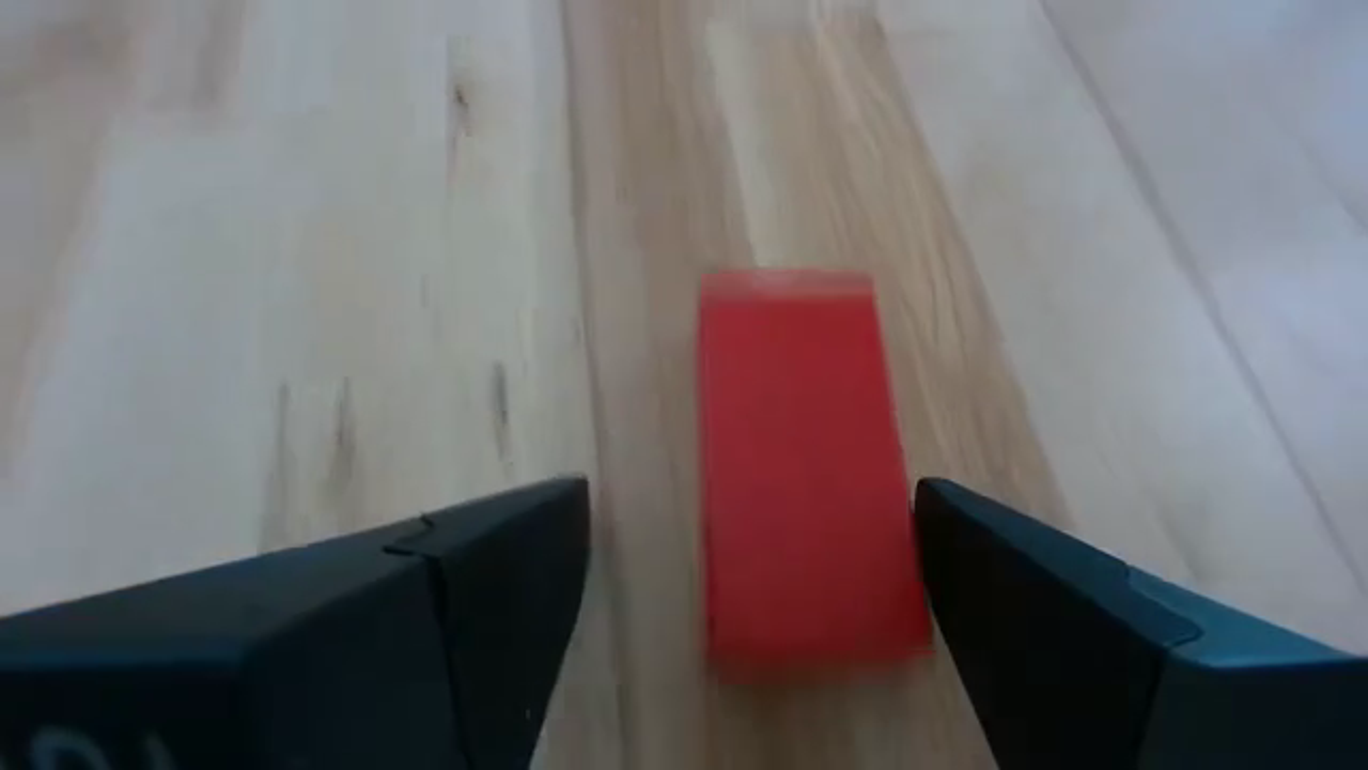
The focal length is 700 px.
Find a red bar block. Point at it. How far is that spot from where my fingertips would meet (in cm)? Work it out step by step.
Where the fingertips would meet: at (755, 513), depth ≈ 11.0 cm
Red bar block: at (809, 548), depth ≈ 9.6 cm
Forward = object depth − fingertip depth = 9.6 − 11.0 = -1.4 cm
Right of the fingertips ≈ 0.6 cm
Down from the fingertips ≈ 0.3 cm
Distance = √(forward² + right² + down²) = √((-1.4)² + 0.6² + 0.3²) = 1.6 cm
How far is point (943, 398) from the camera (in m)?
0.124
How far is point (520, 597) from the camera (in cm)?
7.7
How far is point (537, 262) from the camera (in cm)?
13.5
